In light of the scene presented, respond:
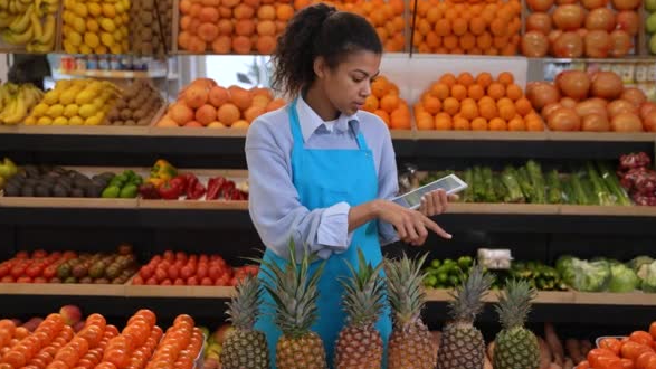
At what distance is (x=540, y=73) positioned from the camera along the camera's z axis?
5437 millimetres

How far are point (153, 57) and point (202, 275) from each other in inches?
59.8

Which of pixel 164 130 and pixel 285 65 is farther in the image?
pixel 164 130

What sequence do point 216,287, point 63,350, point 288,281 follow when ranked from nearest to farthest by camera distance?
point 288,281 < point 63,350 < point 216,287

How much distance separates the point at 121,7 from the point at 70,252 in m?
1.61

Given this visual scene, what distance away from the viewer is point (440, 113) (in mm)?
5072

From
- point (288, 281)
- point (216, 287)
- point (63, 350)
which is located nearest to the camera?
point (288, 281)

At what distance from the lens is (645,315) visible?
479 centimetres

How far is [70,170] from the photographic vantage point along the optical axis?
5265 mm

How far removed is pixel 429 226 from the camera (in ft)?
7.46

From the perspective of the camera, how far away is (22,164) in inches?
215

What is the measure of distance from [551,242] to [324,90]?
122 inches

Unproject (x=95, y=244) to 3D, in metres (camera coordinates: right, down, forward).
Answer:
(-1.52, 0.39, 5.39)

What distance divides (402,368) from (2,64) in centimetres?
433

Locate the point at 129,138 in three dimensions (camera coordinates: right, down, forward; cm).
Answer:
(-121, -28, 502)

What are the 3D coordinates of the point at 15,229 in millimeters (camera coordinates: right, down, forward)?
(-2044, 296, 5400)

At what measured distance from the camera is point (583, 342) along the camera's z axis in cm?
512

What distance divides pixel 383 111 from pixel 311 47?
2.48 meters

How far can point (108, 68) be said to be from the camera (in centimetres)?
547

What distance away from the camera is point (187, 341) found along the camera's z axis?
8.88 feet

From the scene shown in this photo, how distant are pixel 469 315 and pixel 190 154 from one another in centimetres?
341

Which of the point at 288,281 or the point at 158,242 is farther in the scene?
the point at 158,242

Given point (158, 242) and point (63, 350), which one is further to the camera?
point (158, 242)
